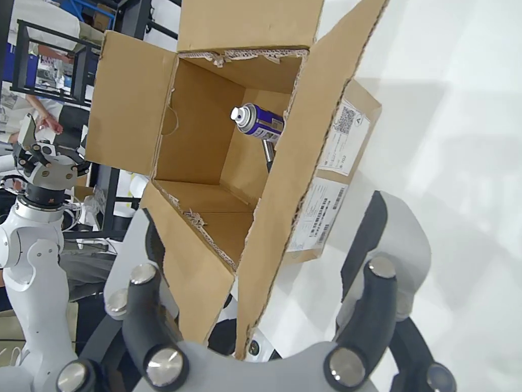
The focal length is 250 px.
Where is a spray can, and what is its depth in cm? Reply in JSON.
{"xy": [260, 123], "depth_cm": 35.1}
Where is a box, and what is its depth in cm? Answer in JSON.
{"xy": [226, 218], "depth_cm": 39.4}
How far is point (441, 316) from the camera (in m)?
0.259
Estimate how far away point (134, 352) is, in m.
0.062
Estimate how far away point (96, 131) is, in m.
0.418
